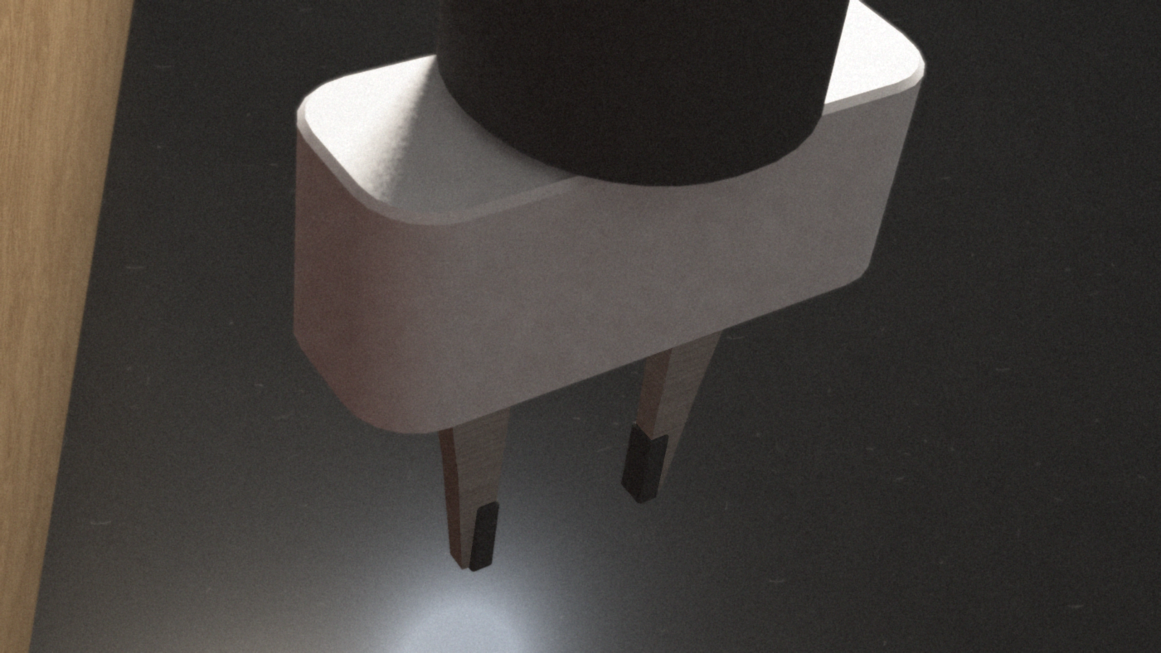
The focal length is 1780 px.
From the lens, the spot at pixel (327,80) is about 175.4 centimeters away.
Along the camera's viewing axis, the spot at pixel (284,162) is 166.0 centimeters out.
Between the spot at pixel (402,339) and the spot at pixel (1051,515), the one that comes first in depth is the spot at pixel (402,339).
Looking at the spot at pixel (336,294) and the spot at pixel (68,142), what sits nearer the lens is the spot at pixel (336,294).
Judging by eye, the spot at pixel (736,2) is 28.8 centimeters from the camera.
In the real scene, the spot at pixel (327,80) and the spot at pixel (1051,515) are separated by 80.3 centimeters, point to point.
